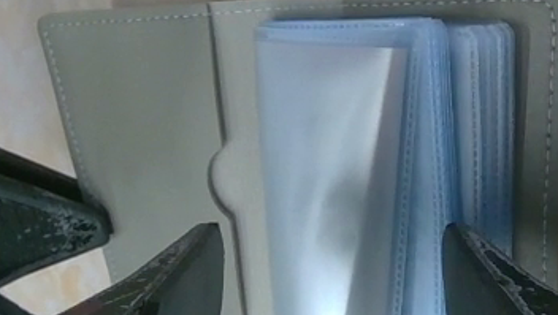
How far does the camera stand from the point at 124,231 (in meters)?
0.233

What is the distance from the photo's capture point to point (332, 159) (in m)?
0.155

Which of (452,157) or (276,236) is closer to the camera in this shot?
(452,157)

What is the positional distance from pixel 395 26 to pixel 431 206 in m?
0.040

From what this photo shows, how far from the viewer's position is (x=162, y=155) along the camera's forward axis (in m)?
0.213

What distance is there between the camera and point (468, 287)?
0.118 m

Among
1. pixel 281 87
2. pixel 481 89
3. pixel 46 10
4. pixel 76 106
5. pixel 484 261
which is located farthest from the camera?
pixel 46 10

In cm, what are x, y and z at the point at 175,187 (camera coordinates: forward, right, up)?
(21.4, -3.1, -0.9)

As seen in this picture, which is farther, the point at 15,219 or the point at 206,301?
the point at 15,219

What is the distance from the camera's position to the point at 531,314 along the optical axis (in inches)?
3.56

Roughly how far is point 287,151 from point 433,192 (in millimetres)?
37

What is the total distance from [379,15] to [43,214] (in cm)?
12.3

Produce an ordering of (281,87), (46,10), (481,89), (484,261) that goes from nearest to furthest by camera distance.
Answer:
(484,261) < (481,89) < (281,87) < (46,10)

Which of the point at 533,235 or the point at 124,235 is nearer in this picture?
the point at 533,235

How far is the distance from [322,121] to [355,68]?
1.5cm

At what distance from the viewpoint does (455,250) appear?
13.0 cm

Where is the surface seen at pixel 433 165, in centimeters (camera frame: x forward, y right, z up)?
(14.5, 3.3, -0.2)

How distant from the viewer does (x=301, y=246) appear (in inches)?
6.50

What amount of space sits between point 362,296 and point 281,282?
25 millimetres

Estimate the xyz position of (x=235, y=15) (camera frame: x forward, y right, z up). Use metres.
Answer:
(0.189, -0.011, 0.039)

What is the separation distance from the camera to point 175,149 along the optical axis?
8.27 inches

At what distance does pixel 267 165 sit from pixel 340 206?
0.026m

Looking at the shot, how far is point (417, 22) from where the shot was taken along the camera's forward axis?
142mm
